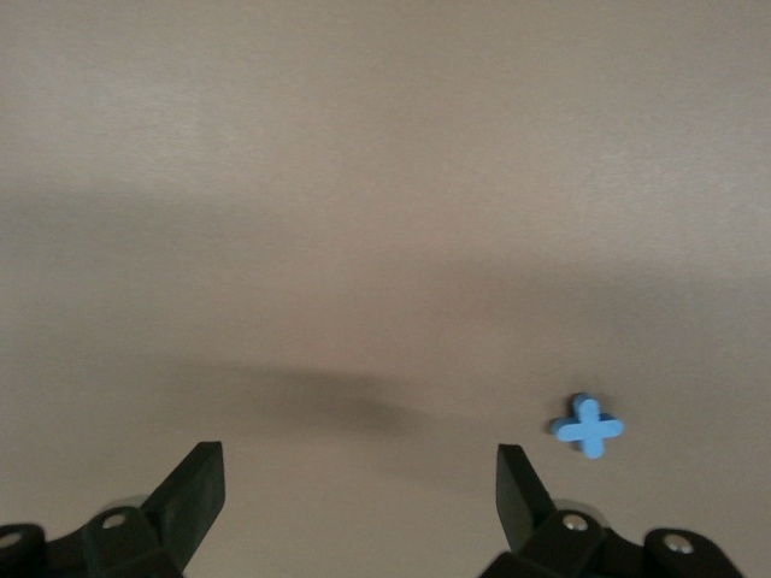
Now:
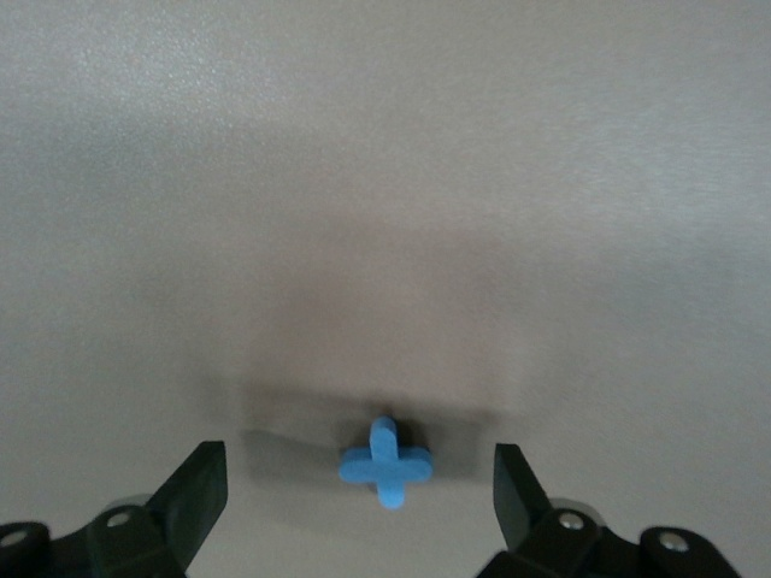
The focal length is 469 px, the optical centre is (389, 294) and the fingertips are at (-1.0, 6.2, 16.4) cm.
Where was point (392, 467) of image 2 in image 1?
[595, 428]
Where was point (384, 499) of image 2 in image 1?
[589, 452]
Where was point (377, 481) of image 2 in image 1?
[584, 439]
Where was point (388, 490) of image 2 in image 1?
[592, 445]
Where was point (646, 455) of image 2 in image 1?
out of view
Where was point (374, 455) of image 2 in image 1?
[582, 420]
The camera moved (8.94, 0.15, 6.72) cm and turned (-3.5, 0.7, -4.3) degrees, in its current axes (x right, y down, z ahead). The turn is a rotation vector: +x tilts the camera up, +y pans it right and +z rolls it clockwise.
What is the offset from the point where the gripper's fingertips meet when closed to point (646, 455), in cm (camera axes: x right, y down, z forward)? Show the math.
Match in image 1: out of view, so can't triangulate
Estimated depth ≈ 15.5 cm
Right of the camera = (x - centre x) · depth / focal length = (646 - 389) · 15.5 / 469 = 8.5 cm
Down from the camera = (y - centre y) · depth / focal length = (455 - 294) · 15.5 / 469 = 5.3 cm
Offset = (right, down, depth) - fingertips = (8.5, 5.3, 15.5) - (-1.0, 6.2, 16.4) = (9.5, -0.9, -0.9) cm
Would closing now pinch that exact spot? no
